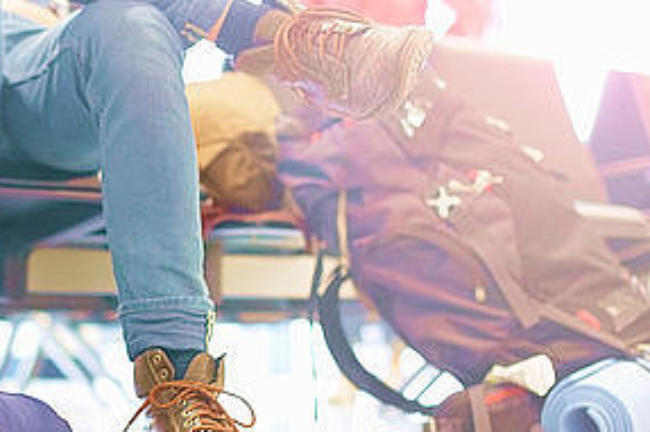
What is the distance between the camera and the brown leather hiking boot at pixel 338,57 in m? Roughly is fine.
3.0
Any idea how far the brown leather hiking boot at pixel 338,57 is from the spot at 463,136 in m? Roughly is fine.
1.1
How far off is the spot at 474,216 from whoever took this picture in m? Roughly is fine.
4.0
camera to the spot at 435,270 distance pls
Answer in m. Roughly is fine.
4.0
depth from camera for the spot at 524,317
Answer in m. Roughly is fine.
3.8
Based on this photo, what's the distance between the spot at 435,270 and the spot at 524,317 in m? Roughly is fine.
0.2
